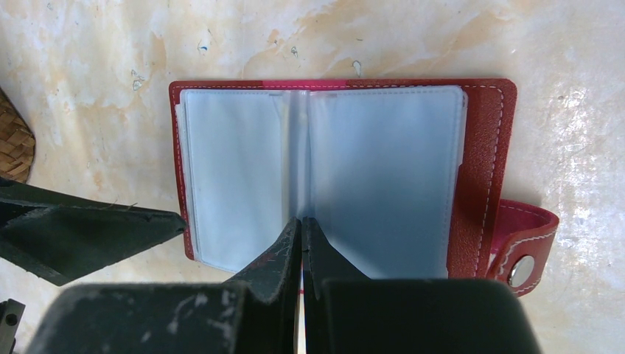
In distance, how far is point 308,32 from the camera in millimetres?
134

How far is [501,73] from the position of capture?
4.19 inches

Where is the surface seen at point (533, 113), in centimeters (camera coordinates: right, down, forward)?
(7.3, -2.2, 10.5)

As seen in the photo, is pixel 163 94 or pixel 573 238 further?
pixel 163 94

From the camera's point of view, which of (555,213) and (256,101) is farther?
(256,101)

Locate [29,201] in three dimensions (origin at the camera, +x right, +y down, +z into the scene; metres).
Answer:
(-0.125, 0.010, 0.139)

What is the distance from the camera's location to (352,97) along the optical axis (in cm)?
12.6

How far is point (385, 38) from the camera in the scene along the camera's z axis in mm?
121

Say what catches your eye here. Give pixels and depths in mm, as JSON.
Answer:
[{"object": "card holder", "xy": [384, 169], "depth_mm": 125}]

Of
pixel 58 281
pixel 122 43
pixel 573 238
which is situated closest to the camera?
pixel 573 238

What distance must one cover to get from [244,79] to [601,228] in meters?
0.151

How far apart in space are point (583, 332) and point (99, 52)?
280 mm

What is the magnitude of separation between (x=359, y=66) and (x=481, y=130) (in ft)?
0.171

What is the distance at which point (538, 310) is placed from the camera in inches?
4.58

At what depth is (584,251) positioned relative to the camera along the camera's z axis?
106 mm

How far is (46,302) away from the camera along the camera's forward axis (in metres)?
0.321

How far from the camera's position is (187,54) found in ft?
0.546

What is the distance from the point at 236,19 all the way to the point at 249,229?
3.98 inches
